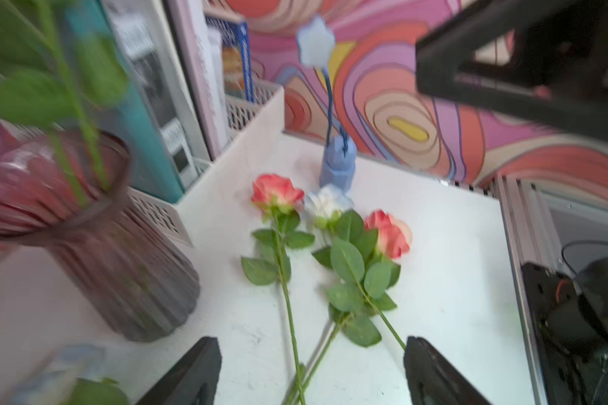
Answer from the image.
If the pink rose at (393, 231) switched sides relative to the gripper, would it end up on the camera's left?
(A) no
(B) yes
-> B
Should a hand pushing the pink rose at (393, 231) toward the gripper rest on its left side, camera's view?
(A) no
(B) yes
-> A
